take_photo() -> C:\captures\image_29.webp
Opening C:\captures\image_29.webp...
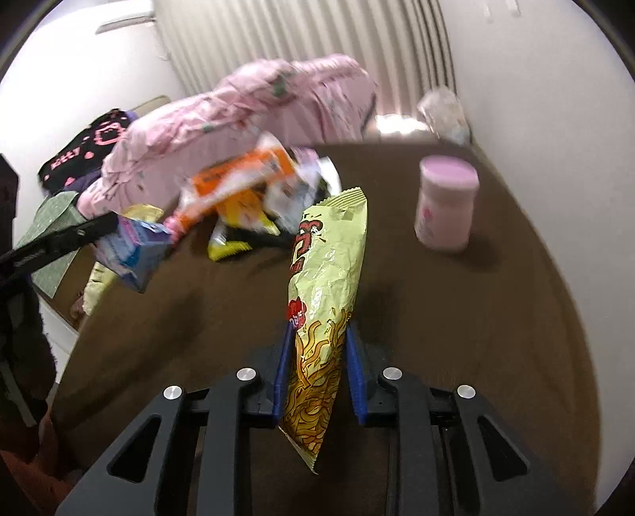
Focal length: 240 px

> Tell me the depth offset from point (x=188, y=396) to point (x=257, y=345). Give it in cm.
9.7 cm.
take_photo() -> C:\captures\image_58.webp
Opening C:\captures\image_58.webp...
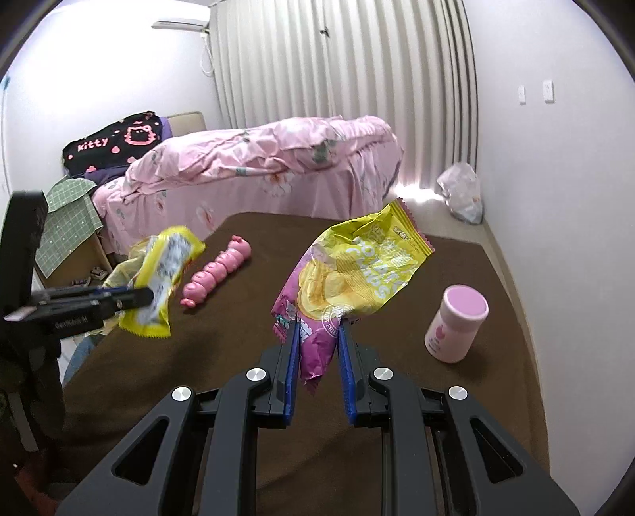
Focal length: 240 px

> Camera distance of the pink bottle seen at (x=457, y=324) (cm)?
19.6 cm.
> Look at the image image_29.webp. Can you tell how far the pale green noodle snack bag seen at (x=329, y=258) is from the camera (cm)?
12.8 cm.
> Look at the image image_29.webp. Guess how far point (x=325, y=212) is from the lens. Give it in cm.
14.7 cm.
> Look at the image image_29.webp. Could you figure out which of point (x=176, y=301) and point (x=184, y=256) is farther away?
Point (x=184, y=256).
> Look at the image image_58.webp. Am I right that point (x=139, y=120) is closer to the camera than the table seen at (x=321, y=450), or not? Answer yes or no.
No.
